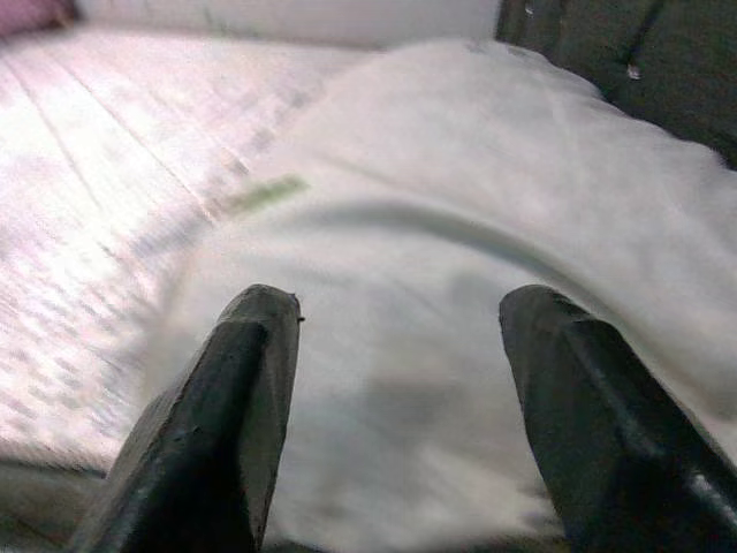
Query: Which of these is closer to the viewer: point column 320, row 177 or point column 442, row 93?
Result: That would be point column 320, row 177.
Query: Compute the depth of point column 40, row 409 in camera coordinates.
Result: 0.30 m.
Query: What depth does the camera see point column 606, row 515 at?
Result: The camera is 0.06 m from point column 606, row 515.
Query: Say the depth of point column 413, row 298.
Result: Estimated at 0.20 m.
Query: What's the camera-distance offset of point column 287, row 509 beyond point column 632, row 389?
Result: Around 0.16 m, I think.
